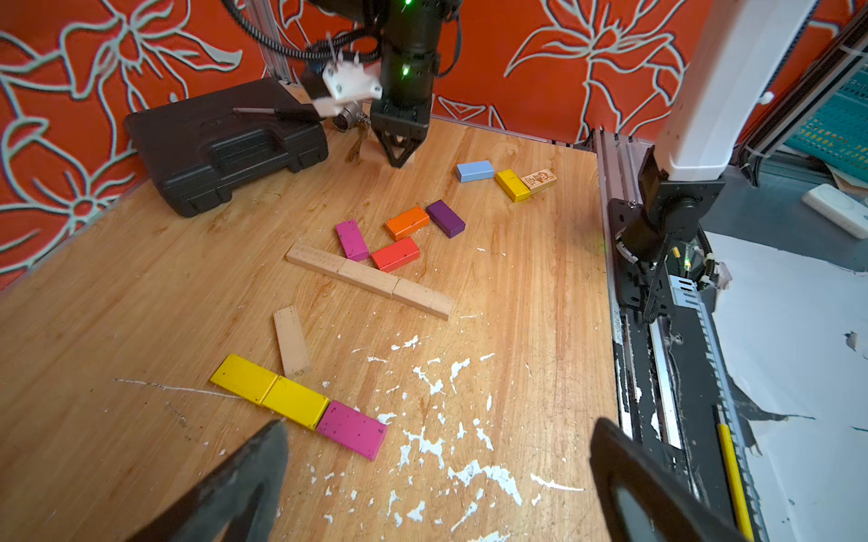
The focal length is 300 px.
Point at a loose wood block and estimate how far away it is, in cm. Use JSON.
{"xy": [290, 339], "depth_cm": 33.2}
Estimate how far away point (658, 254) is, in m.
0.414
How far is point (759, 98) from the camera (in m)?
0.287
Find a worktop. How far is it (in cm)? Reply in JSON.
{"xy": [141, 306], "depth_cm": 35.8}
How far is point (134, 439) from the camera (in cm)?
28.4
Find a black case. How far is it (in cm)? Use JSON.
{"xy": [224, 141], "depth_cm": 43.6}
